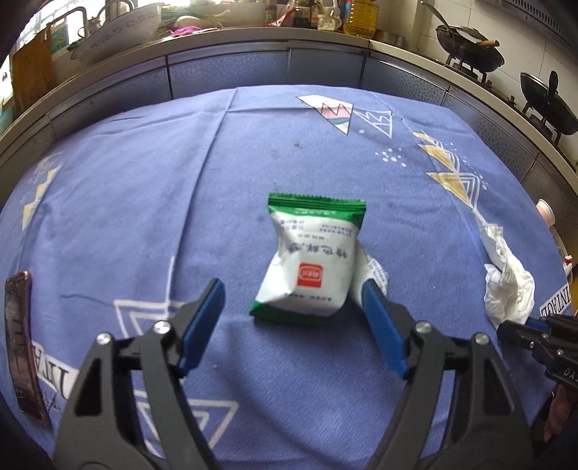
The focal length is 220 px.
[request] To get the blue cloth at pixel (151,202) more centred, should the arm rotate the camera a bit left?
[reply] yes
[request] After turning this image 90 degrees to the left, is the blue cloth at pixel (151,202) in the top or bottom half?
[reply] bottom
